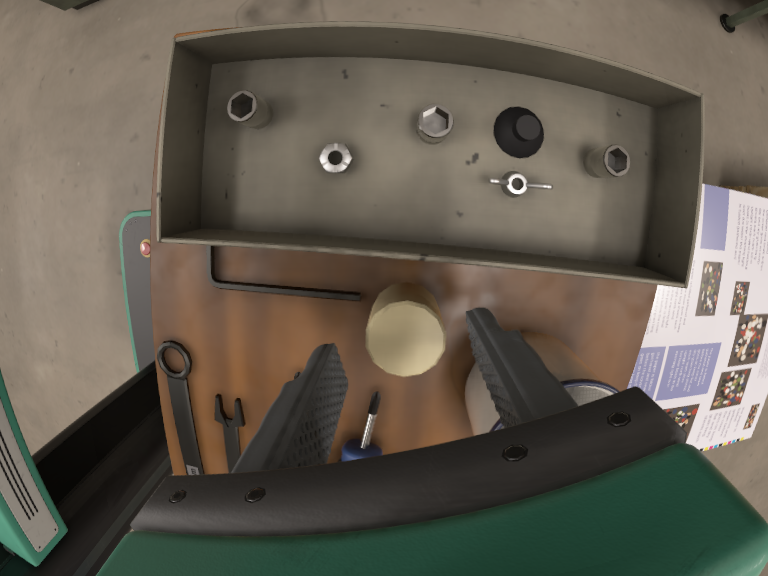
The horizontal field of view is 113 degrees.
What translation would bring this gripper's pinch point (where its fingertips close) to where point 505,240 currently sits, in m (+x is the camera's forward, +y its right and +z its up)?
(0.039, 0.062, 0.058)

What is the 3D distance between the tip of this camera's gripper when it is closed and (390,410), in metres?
0.091

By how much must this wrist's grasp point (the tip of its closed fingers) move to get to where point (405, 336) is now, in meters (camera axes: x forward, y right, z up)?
(0.012, 0.001, 0.005)

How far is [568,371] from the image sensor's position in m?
0.177

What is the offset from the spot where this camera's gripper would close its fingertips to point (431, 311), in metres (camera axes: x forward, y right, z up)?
(0.009, 0.014, 0.018)

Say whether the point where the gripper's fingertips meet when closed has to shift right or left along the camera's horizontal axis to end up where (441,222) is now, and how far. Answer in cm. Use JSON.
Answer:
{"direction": "right", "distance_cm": 2.3}

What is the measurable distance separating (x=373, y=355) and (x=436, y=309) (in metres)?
0.041

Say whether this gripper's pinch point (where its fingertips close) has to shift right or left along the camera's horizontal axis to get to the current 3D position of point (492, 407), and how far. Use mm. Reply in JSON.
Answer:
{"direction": "right", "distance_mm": 46}

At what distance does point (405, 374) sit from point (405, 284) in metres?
0.055

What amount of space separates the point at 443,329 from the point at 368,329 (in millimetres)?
38

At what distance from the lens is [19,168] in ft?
3.515

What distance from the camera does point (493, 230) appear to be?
8.70 inches

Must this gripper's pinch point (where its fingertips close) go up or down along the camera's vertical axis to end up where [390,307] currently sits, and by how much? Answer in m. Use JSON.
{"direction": "up", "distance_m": 0.020}

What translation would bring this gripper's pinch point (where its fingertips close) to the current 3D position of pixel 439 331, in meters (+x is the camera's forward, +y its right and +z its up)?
(0.010, 0.018, 0.008)

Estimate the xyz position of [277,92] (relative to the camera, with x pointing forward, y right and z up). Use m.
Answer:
(0.207, -0.064, 0.118)

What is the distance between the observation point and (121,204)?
109.0cm

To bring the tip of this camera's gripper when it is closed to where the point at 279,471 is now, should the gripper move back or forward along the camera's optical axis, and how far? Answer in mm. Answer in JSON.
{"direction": "back", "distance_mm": 110}

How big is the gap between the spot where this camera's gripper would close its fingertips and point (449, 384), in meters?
0.081

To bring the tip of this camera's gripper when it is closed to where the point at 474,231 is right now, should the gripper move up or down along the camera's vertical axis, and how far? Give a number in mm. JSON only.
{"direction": "up", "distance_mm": 63}

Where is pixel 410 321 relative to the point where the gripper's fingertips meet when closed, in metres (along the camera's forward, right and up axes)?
(0.010, 0.003, 0.013)
